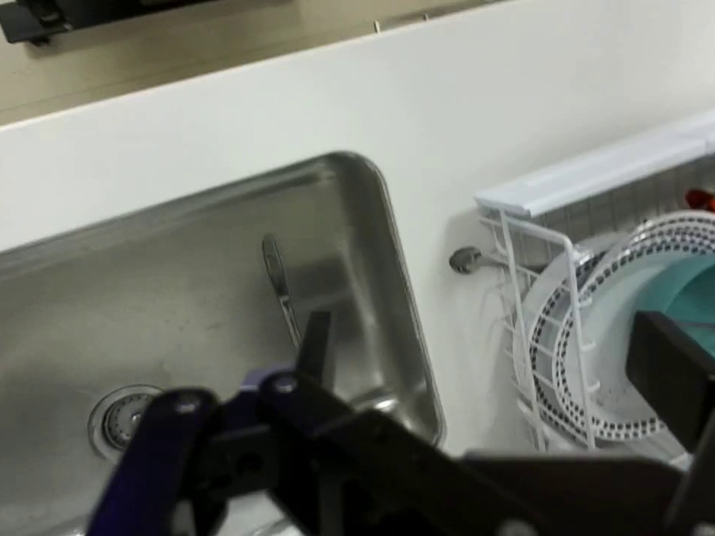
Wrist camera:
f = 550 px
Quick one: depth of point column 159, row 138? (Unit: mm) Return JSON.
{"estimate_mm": 510}
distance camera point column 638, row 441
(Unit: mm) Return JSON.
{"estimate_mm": 665}
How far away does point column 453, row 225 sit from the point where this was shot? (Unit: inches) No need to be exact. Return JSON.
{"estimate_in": 24}
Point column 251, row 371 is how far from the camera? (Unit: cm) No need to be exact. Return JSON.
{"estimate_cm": 78}
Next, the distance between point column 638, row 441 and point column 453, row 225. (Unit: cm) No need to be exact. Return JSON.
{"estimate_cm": 36}
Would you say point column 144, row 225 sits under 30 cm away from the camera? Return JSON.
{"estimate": false}
